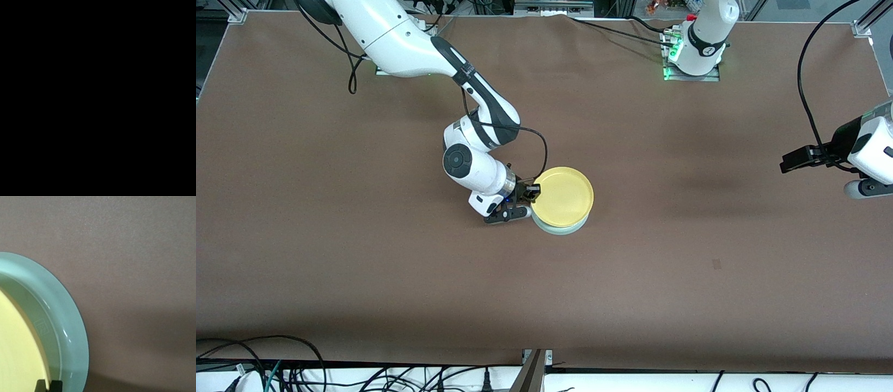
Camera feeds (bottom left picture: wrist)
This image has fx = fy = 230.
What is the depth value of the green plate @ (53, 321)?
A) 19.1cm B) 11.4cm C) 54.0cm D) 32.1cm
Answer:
A) 19.1cm
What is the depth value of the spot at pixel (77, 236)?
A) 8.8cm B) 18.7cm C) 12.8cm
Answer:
B) 18.7cm
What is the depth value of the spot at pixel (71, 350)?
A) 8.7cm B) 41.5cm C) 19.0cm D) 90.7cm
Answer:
C) 19.0cm
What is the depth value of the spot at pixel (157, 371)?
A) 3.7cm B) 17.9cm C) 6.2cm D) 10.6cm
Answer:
B) 17.9cm
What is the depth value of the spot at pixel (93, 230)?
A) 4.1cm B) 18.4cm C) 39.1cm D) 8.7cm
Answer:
B) 18.4cm
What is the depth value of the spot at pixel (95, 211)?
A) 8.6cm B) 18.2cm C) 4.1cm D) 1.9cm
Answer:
B) 18.2cm
